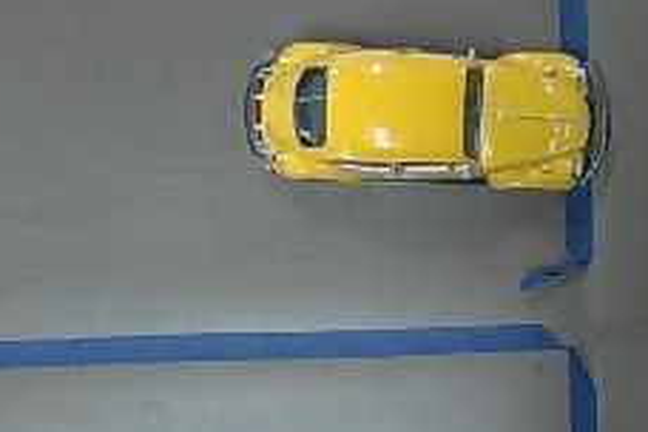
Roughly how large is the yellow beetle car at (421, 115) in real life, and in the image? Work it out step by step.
Real size ≈ 12.8 cm
Edges: (245, 109), (605, 123)
Size in the image = √((605 - 245)² + (123 - 109)²) = 360 px
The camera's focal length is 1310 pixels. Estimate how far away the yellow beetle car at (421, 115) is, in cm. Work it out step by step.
Distance = focal length × real size / size in the image = 1310 × 12.8 / 360 = 46.6 cm
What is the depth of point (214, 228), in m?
0.484
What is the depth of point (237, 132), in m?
0.482
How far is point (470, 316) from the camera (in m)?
0.487
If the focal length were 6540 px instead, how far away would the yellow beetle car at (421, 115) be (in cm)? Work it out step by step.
Distance = focal length × real size / size in the image = 6540 × 12.8 / 360 = 232.5 cm
